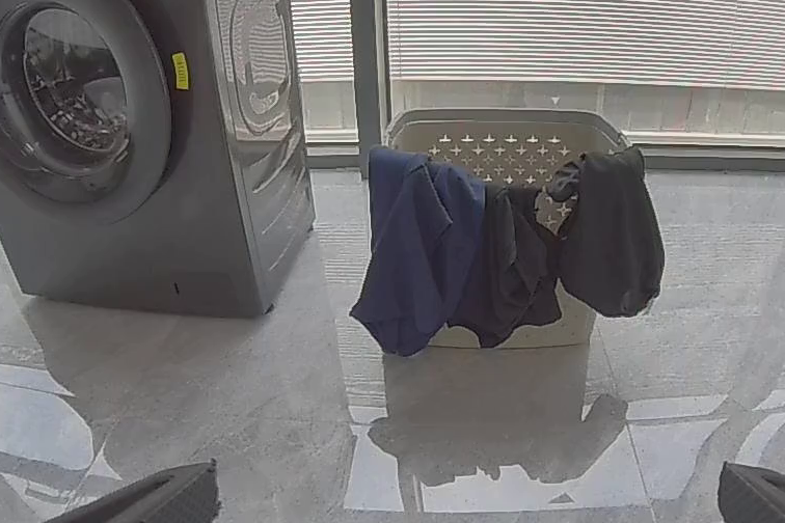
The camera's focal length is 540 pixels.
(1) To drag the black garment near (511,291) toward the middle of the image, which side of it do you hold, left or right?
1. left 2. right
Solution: 1
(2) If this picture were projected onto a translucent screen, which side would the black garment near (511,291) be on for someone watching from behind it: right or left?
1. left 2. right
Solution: 1
